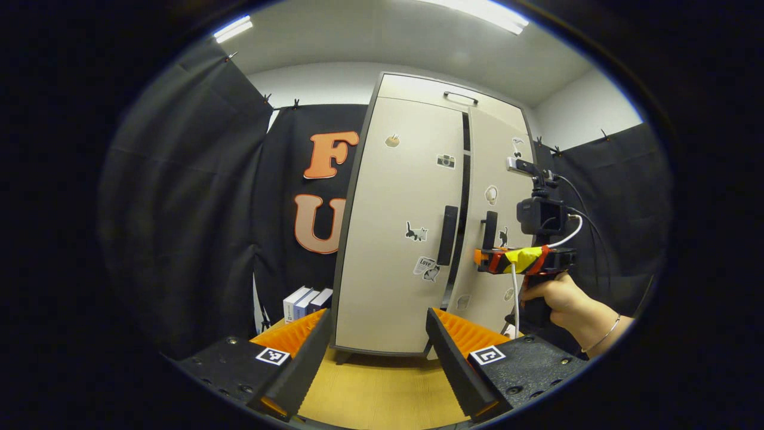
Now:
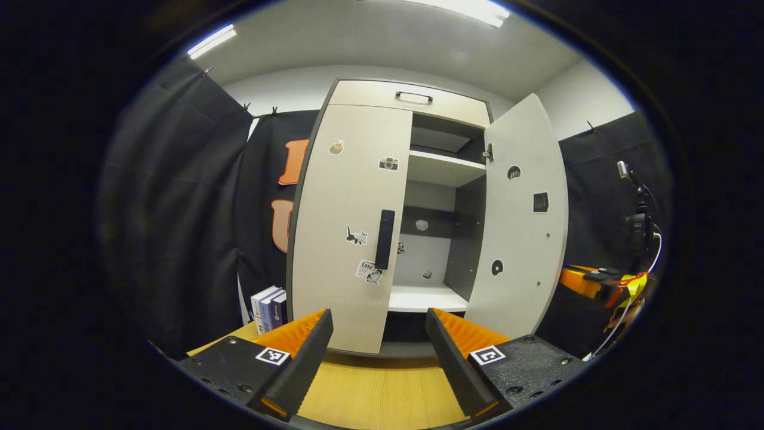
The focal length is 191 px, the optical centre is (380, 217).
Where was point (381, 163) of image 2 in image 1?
[438, 160]
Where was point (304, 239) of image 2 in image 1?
[357, 235]
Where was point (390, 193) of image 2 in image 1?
[448, 189]
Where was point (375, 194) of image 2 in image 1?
[434, 190]
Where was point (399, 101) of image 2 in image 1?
[447, 100]
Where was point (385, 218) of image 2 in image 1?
[449, 214]
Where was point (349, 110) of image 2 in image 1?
[400, 105]
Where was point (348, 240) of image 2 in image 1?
[408, 237]
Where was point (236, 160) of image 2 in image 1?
[256, 152]
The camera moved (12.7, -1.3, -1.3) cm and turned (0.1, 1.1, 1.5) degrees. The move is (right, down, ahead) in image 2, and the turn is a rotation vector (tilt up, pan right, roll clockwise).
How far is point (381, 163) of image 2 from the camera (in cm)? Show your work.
Match in image 1: (438, 160)
Lens distortion: too large to triangulate
Depth ≈ 44.5 cm
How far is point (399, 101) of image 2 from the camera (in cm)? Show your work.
Match in image 1: (447, 100)
Lens distortion: too large to triangulate
Depth ≈ 46.5 cm
